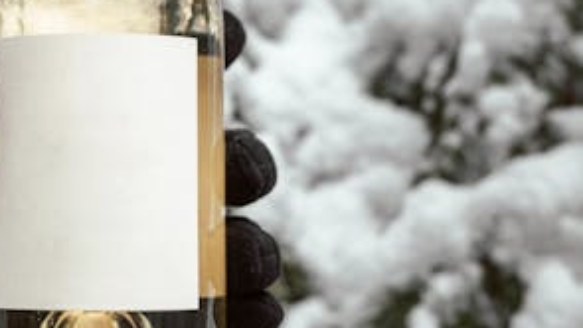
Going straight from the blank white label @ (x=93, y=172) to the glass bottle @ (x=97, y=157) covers 0.5 centimeters.
